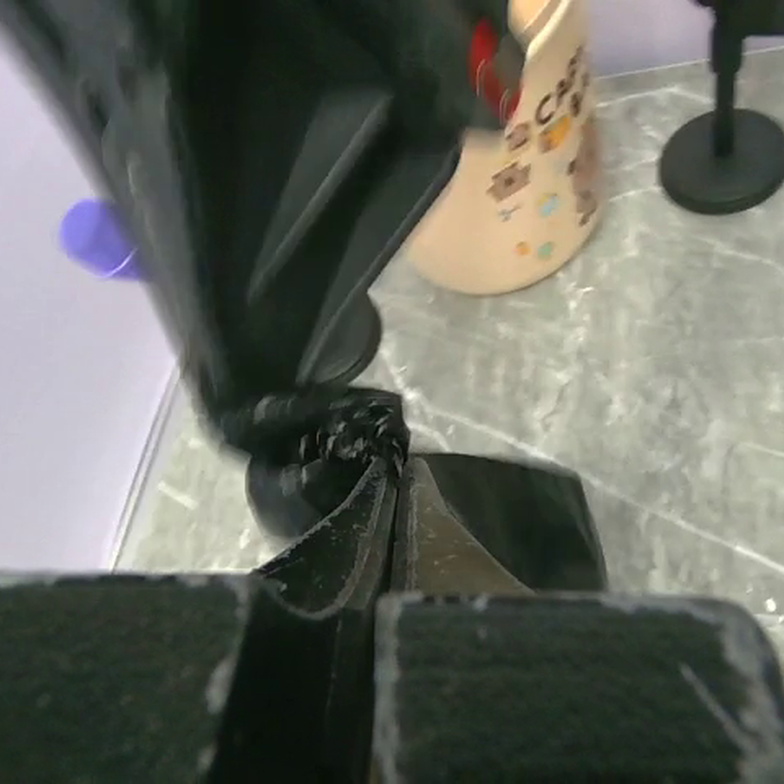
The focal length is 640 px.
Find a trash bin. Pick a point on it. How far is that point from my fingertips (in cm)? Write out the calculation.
Where the fingertips would meet: pixel (405, 472), depth ≈ 14.9 cm
Trash bin: pixel (518, 211), depth ≈ 48.8 cm
Ahead = object depth - fingertip depth = 48.8 - 14.9 = 33.9 cm
Right of the fingertips ≈ 7.3 cm
Down from the fingertips ≈ -15.9 cm
Total distance = sqrt(ahead^2 + right^2 + down^2) = sqrt(33.9^2 + 7.3^2 + (-15.9)^2) = 38.1 cm
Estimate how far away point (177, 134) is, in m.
0.09
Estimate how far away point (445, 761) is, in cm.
2.9
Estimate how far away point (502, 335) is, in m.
0.59
